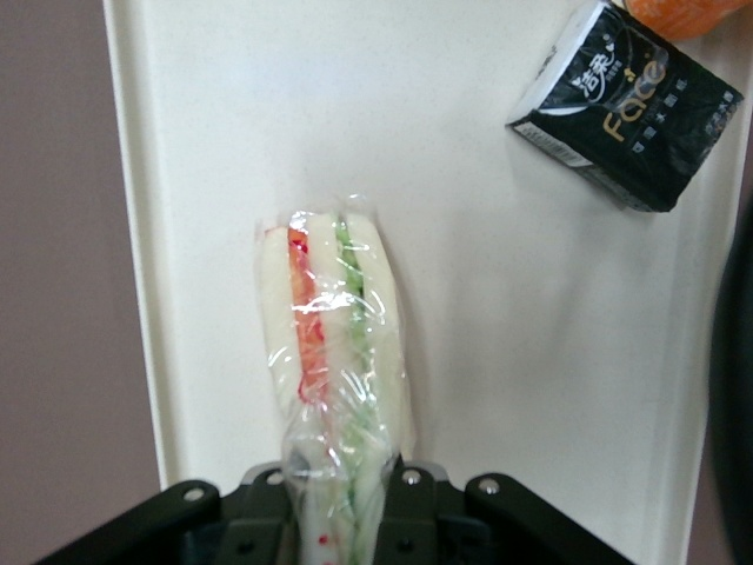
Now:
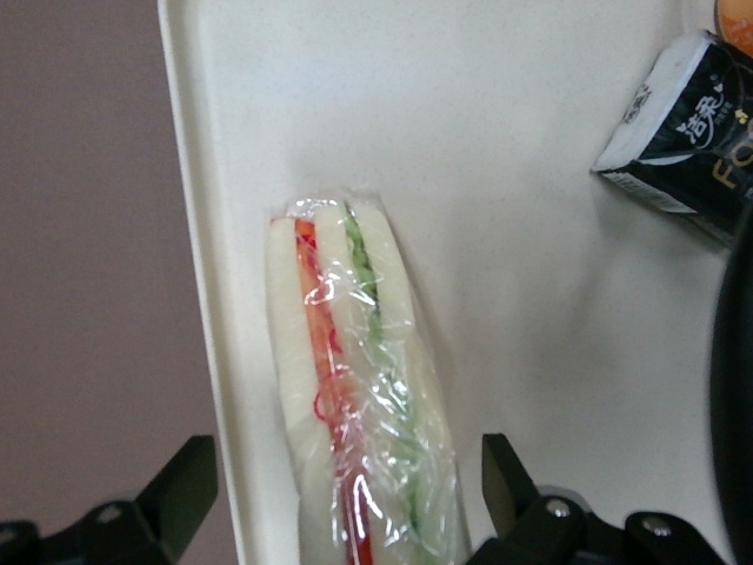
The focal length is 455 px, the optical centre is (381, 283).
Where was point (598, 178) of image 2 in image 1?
[512, 132]
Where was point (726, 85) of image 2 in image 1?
[617, 45]
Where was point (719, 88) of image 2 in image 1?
[611, 48]
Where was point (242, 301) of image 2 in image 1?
[175, 233]
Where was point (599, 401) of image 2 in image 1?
[509, 346]
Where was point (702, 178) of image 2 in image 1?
[595, 130]
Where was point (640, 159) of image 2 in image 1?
[539, 109]
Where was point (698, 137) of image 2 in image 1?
[591, 91]
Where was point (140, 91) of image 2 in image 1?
[80, 21]
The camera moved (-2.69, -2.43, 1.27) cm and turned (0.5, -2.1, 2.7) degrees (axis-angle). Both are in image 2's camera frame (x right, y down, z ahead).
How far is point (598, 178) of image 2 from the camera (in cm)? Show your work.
In image 1: (512, 132)
Lens distortion: small
With the camera's turn undone = (512, 132) rotated by (-0.5, 2.1, -2.7) degrees = (523, 128)
Shift in x = 523 - 598 = -75 px
Pixels from centre = 523 - 381 = 142 px
Depth = (focal length * move right - pixels from centre * move ahead) / shift = (455 * (-2.69) - 142 * 1.27) / (-75) = (-1223.95 - 180.34) / (-75) = -1404.29 / (-75) = 18.7 cm
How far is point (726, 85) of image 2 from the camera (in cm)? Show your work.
In image 1: (617, 45)
Lens distortion: small
With the camera's turn undone = (617, 45) rotated by (-0.5, 2.1, -2.7) degrees = (626, 34)
Shift in x = 626 - 726 = -100 px
Pixels from centre = 626 - 381 = 245 px
Depth = (focal length * move right - pixels from centre * move ahead) / shift = (455 * (-2.69) - 245 * 1.27) / (-100) = (-1223.95 - 311.15) / (-100) = -1535.1 / (-100) = 15.4 cm
